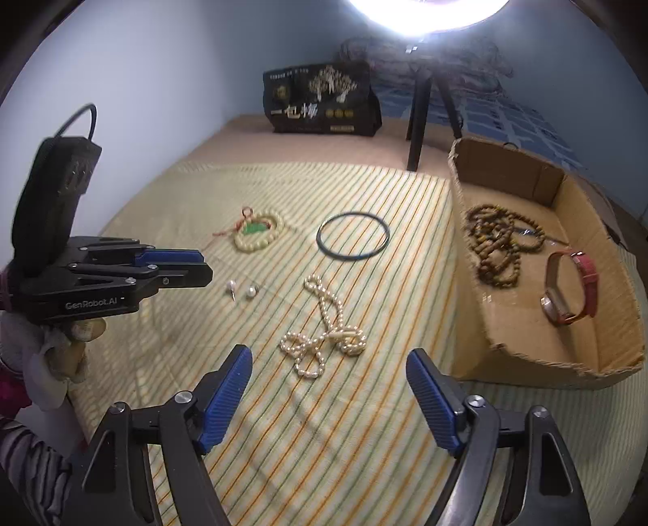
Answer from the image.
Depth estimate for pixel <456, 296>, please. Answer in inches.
About 7.1 inches.
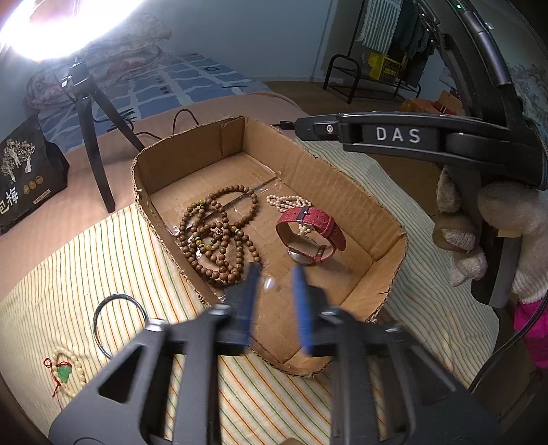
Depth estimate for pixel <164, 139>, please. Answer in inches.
About 8.2 inches.
